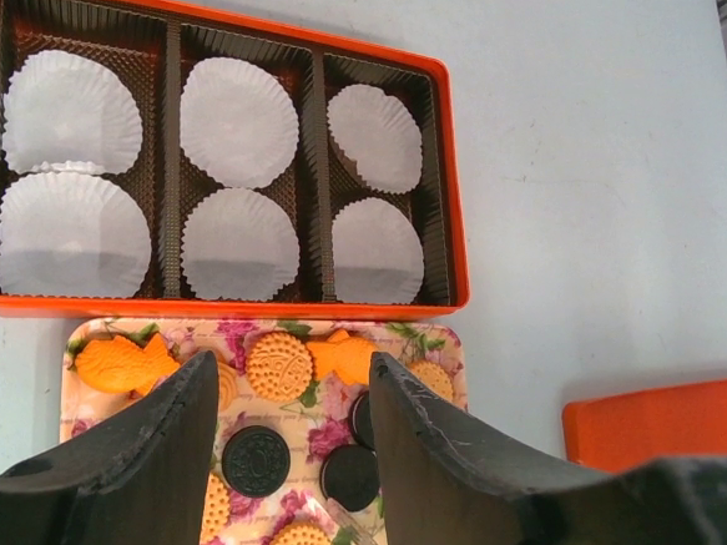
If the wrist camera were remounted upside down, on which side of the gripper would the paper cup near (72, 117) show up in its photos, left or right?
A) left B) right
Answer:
B) right
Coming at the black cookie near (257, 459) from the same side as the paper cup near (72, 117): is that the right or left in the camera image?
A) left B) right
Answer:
A) left
